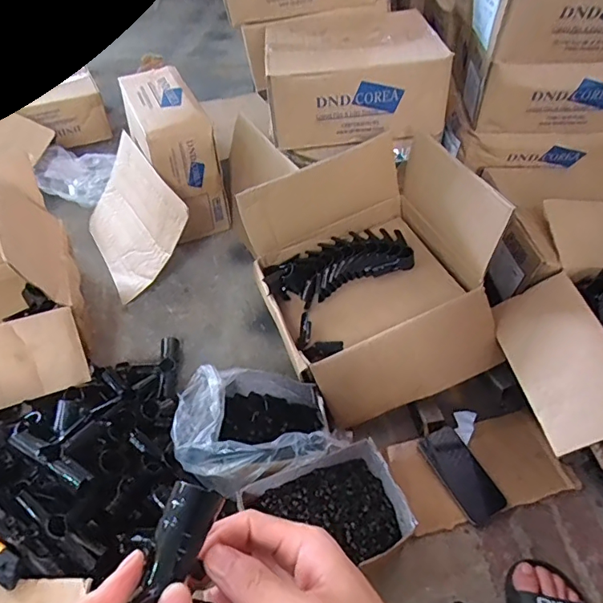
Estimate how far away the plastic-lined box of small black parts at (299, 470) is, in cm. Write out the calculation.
Opposite edges: (254, 497), (372, 439)
Actual span ≈ 18.1 cm
Span in the image = sqrt((372 - 254)^2 + (497 - 439)^2) = 131 px
Focal length ≈ 480 px
Depth = focal length * actual span / span in the image = 480 * 18.1 / 131 = 66.3 cm
